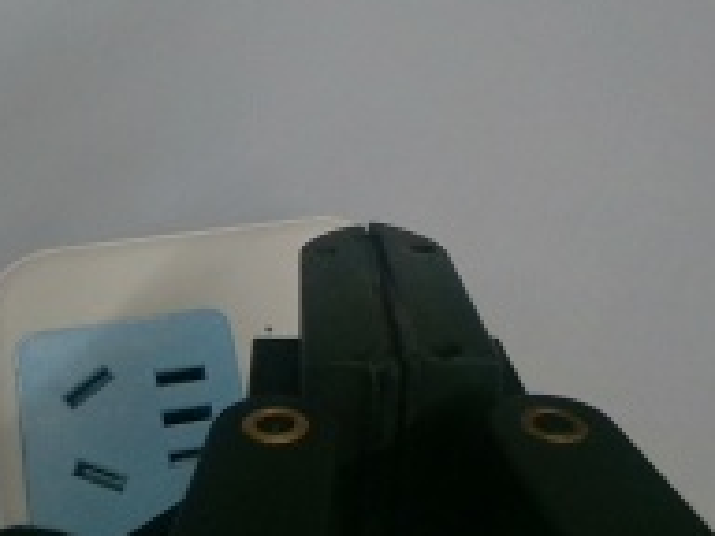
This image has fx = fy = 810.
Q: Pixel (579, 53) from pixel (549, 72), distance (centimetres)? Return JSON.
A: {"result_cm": 1.2}
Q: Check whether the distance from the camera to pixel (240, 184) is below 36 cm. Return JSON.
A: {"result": true}
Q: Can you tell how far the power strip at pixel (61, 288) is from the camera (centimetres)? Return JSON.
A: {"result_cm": 12.7}
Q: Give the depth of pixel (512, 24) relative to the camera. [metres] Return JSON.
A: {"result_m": 0.214}
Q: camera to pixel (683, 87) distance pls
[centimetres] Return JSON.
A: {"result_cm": 22.1}
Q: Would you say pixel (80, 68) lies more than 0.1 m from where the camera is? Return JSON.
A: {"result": true}
